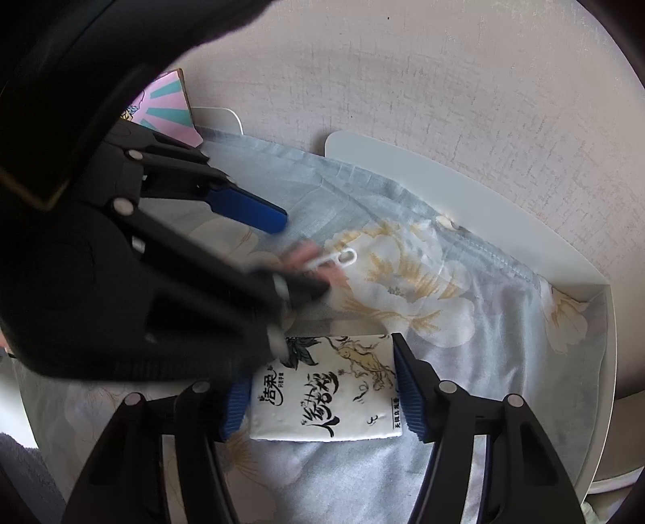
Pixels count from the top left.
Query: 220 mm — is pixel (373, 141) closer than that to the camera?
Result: Yes
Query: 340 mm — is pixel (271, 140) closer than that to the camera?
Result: Yes
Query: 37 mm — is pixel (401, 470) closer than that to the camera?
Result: No
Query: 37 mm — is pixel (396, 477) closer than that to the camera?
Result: No
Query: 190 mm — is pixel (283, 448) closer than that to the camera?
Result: Yes
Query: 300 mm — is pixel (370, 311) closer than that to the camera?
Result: Yes
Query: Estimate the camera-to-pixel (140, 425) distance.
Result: 50 mm
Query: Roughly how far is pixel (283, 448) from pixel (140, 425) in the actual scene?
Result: 63 mm
